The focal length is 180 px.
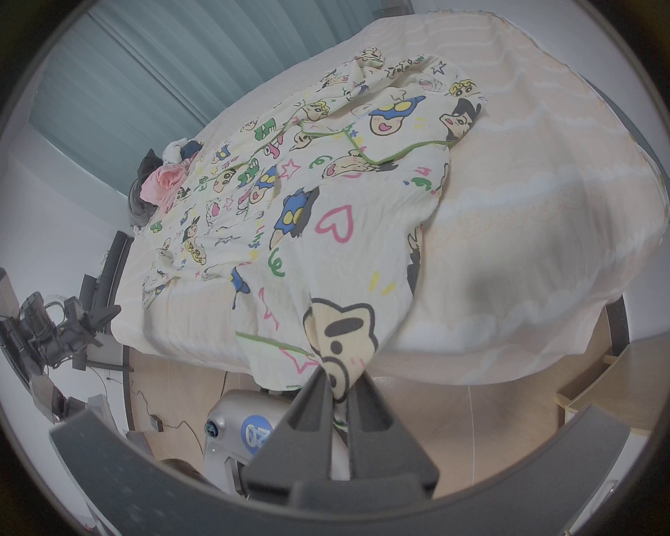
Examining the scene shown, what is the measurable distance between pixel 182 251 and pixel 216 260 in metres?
0.103

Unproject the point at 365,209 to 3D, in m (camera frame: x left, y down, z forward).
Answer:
(-0.016, -0.030, 0.091)

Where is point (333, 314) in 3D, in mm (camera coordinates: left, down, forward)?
(1, 20, 76)

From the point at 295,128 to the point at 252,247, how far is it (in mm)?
166

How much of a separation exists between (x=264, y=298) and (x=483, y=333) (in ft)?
0.464

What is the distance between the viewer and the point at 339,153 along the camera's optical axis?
0.148 meters

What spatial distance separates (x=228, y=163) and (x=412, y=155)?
12.39 inches

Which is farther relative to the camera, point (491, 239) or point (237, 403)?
point (237, 403)

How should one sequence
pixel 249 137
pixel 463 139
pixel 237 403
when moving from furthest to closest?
pixel 237 403 → pixel 249 137 → pixel 463 139

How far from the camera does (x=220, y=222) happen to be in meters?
0.200

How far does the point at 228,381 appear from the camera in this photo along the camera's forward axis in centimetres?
64.6

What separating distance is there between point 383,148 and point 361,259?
106 mm

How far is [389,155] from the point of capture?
0.125m

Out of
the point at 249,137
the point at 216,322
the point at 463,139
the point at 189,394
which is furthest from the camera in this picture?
the point at 189,394

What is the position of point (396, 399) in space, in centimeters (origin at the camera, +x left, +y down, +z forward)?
(-16.8, 35.3, 40.6)

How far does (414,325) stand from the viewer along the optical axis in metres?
0.101

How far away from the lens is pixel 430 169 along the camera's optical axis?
0.345 feet

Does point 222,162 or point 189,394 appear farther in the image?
point 189,394

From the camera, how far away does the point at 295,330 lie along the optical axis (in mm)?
97

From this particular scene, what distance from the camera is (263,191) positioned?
171 mm

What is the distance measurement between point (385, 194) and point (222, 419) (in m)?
0.541

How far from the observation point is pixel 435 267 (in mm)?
100
